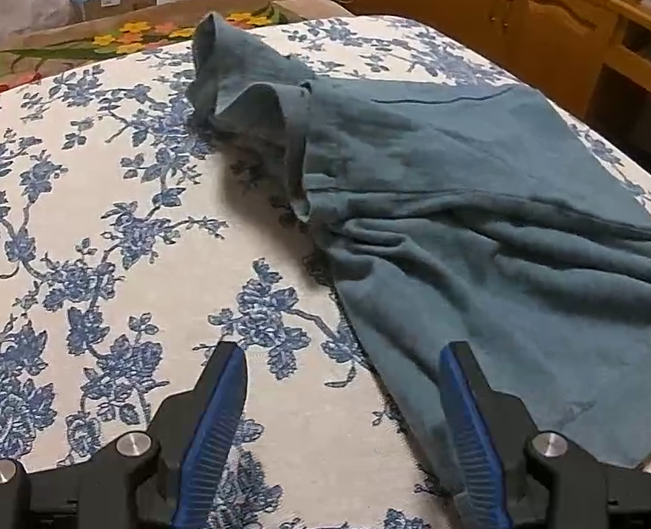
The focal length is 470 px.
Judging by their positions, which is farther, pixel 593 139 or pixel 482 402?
pixel 593 139

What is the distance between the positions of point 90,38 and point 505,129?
1.218 meters

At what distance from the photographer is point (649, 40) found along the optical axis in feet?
3.325

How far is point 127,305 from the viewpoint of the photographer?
187mm

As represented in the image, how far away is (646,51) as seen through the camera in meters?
1.004

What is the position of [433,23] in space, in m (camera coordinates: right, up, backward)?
(0.406, 0.912, -1.612)

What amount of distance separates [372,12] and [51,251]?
203.1 cm

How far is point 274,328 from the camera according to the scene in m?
0.186

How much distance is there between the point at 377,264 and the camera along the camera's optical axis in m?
0.193

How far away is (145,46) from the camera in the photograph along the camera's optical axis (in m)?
1.059

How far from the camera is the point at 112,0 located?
1512 millimetres

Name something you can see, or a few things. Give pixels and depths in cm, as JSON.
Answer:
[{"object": "blue-flowered bed sheet", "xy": [46, 261], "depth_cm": 19.9}]

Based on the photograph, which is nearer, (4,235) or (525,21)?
(4,235)

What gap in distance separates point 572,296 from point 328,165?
0.120 meters

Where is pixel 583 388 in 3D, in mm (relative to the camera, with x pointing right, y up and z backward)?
(99, -49, -161)

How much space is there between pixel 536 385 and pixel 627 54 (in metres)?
1.280

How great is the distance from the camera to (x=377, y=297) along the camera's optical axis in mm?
186

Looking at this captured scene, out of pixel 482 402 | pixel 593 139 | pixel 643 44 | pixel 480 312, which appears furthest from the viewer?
pixel 643 44
